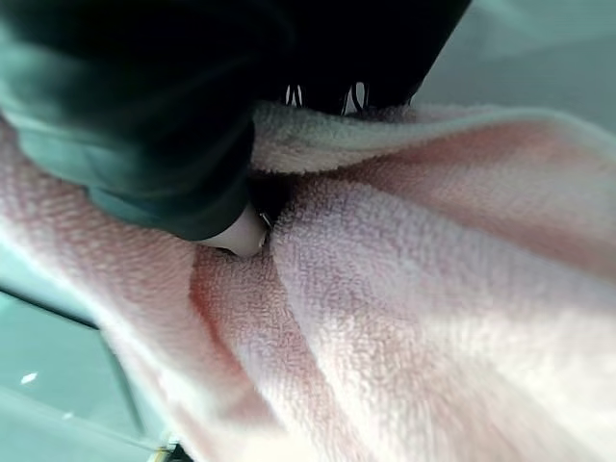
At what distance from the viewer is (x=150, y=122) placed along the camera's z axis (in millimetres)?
50

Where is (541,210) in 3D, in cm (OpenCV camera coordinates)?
(7.6, -1.1, 9.4)

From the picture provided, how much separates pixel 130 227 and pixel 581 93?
0.210 meters

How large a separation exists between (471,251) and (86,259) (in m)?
0.099

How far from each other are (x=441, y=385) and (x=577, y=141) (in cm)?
9.5

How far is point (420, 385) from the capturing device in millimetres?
91

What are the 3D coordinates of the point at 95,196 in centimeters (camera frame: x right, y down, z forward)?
(-4.1, -1.0, 6.4)

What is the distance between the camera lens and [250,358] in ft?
0.300

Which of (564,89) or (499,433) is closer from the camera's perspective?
(499,433)

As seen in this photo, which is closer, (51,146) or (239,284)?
(51,146)

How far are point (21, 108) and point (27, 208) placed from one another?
0.027m

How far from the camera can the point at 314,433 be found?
0.090m

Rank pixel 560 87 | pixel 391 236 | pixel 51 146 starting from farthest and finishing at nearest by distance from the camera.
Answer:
1. pixel 560 87
2. pixel 391 236
3. pixel 51 146

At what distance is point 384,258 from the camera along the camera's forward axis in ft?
0.277

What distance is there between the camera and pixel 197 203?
0.211 ft

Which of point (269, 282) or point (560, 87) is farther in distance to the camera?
point (560, 87)

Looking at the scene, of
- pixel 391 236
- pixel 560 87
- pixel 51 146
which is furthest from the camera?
pixel 560 87

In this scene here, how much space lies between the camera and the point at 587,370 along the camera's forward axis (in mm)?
84

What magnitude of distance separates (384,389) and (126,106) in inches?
3.58

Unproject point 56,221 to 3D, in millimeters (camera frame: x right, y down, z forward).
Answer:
(-53, -5, 69)

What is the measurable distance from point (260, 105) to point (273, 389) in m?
0.079

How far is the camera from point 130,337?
0.087 meters

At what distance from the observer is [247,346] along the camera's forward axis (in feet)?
0.299
